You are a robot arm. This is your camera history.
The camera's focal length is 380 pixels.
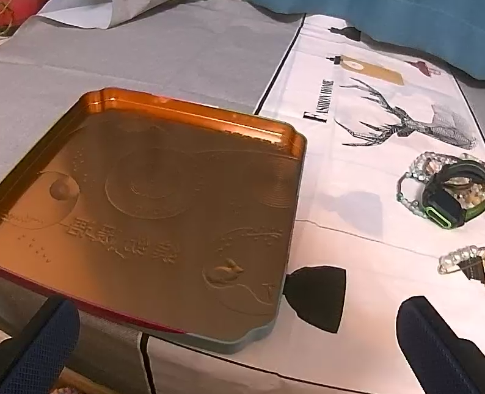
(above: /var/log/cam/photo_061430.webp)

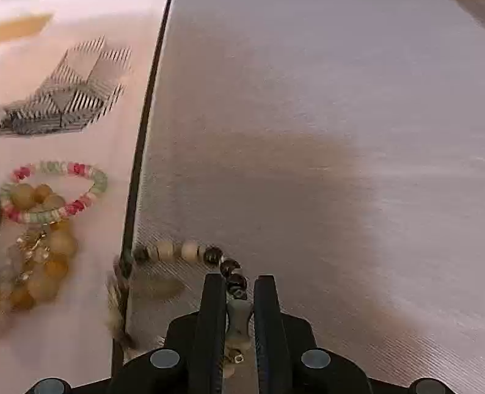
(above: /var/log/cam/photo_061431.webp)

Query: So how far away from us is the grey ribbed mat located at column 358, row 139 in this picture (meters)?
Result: It's about 0.211 m away.
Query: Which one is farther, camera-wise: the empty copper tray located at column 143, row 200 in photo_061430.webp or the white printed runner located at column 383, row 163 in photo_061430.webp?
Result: The white printed runner, I'd say.
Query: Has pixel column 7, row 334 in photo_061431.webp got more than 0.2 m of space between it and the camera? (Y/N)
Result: N
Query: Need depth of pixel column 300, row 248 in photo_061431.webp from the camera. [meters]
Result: About 0.167 m from the camera.
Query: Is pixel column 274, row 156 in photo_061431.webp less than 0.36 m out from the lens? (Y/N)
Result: Y
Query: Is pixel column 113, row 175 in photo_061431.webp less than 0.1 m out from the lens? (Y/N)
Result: N
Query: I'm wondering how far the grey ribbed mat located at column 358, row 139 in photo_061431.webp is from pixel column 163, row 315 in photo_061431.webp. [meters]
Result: Roughly 0.144 m.
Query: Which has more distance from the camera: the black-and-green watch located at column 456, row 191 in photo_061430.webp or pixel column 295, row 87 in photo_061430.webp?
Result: Pixel column 295, row 87 in photo_061430.webp.
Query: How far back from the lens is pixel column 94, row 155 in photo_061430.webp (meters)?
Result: Roughly 0.351 m from the viewpoint.
